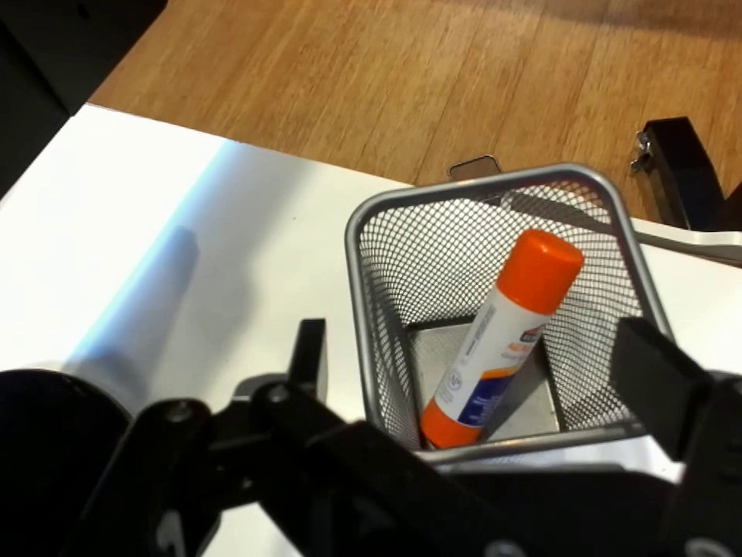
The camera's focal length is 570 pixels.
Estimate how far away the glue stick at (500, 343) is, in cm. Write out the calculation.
True size ≈ 2.5 cm
Edge pixels: (471, 326), (525, 358)
Apparent size = √((525 − 471)² + (358 − 326)²) = 63 px
Depth = focal length × true size ÷ apparent size = 570 × 2.5 ÷ 63 = 22.6 cm
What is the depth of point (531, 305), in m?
0.218
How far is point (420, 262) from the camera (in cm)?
25.0
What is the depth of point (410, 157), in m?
1.262
